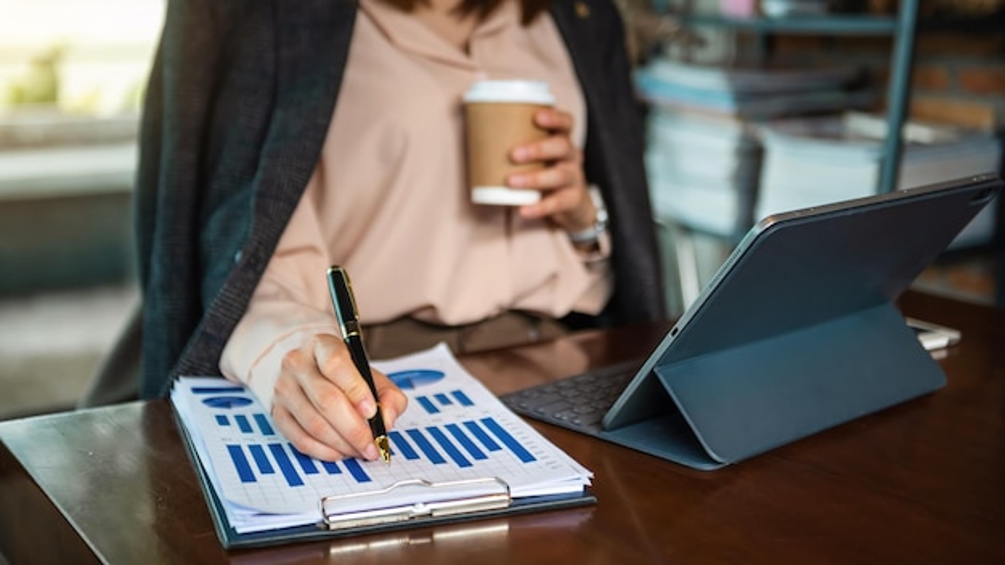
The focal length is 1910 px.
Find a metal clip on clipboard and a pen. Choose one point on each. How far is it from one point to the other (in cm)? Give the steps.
Metal clip on clipboard: pixel (413, 501), depth ≈ 120.1 cm
Pen: pixel (355, 345), depth ≈ 130.1 cm
Difference in the image plane ≈ 10.5 cm
Depth difference = 130.1 - 120.1 = 10.0 cm
Straight-line distance = √(difference in the image plane² + depth difference²) = √(10.5² + 10.0²) = 14.5 cm
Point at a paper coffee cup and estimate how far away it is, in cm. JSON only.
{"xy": [501, 137], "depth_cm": 161.5}
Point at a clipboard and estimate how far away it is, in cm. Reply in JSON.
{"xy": [376, 493], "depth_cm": 120.3}
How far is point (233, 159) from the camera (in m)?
1.673
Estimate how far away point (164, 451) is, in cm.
131.3
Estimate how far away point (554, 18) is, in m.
1.877
